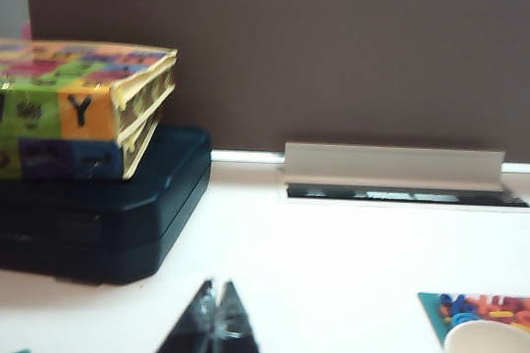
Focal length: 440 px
> How much should the hand move in the plane normal to the approach direction to point right at the paper cup? A rough figure will do.
Shift it 156 mm to the right and 201 mm down.
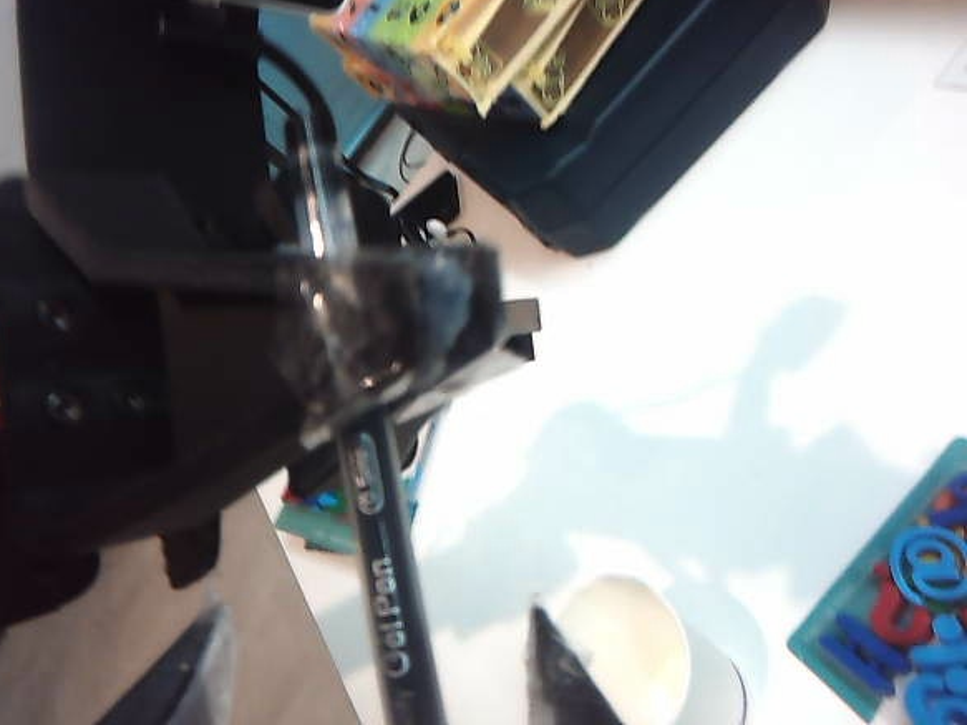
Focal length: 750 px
> How much should the hand move in the plane normal to the approach direction to point right at the paper cup? A rough figure will do.
Shift it 102 mm to the right and 235 mm down.
